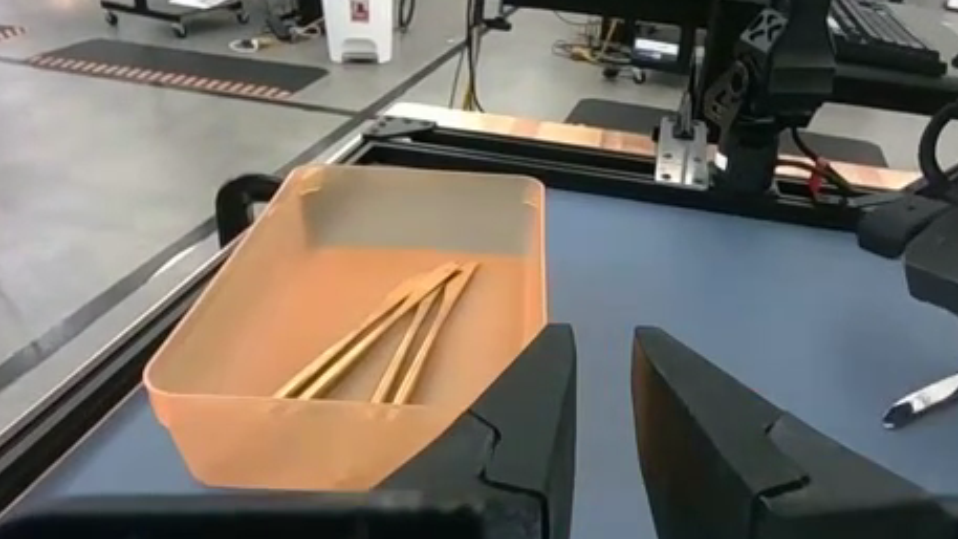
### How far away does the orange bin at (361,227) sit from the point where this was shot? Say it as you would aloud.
fifty-two centimetres

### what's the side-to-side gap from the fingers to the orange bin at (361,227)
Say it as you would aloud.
fifteen centimetres left

